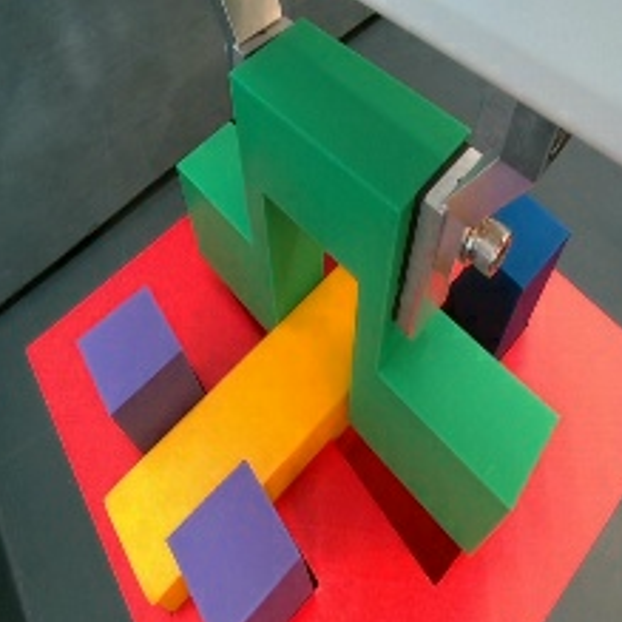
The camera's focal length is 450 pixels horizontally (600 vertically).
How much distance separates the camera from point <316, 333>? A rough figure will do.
Approximately 0.19 m
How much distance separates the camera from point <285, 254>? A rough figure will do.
Approximately 0.18 m
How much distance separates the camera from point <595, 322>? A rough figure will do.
Approximately 0.21 m
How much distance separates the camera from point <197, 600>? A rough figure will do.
Approximately 0.13 m
